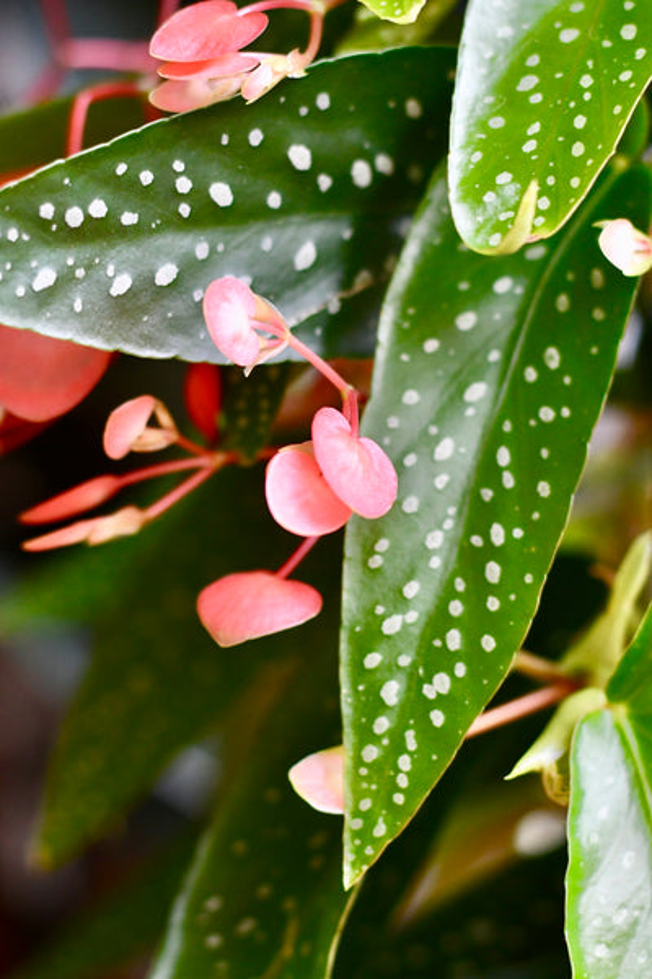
Of the pink petal pair @ column 330, row 478 and the pink stem @ column 519, row 708, nearest the camera position is the pink petal pair.
Along the optical axis, the green leaf with white spot @ column 266, row 847 lies beyond the cluster of buds @ column 290, row 472 by 9 cm.
The distance between the lens and the pink flower petal @ column 255, row 606 is 27 cm.
Along the camera's viewing axis, pixel column 74, row 811 is 45 cm out.
